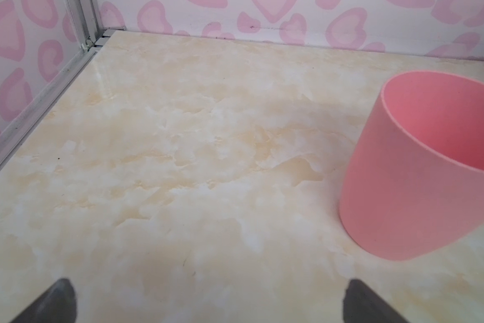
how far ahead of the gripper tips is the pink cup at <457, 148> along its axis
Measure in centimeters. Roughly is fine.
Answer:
10 centimeters
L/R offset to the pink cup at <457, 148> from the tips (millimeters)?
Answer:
Right: 167 millimeters
